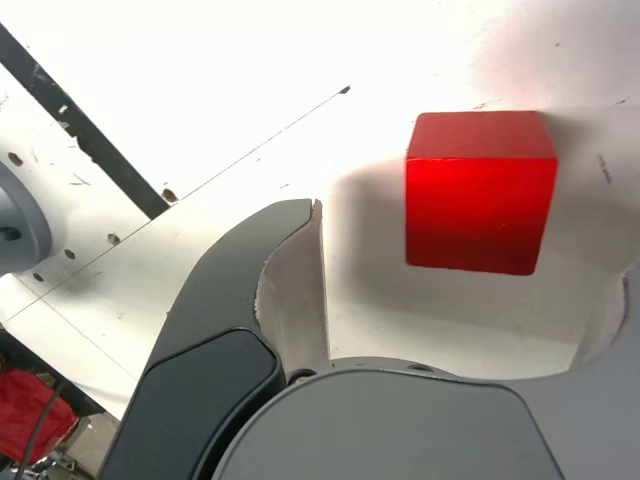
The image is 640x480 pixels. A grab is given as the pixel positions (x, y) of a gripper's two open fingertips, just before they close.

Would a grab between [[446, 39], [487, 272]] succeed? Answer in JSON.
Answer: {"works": true}

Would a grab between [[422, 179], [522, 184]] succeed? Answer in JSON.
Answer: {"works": false, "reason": "too_narrow"}

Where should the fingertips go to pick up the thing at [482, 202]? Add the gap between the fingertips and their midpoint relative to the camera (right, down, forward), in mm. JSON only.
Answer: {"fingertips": [[382, 173], [574, 174]], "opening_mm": 60, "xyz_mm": [51, -22, 129]}

